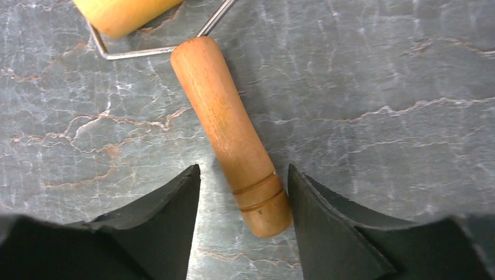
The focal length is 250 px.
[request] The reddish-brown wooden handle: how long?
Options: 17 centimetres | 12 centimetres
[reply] 12 centimetres
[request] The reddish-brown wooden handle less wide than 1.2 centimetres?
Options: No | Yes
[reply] No
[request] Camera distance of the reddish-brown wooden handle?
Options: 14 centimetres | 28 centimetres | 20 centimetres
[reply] 14 centimetres
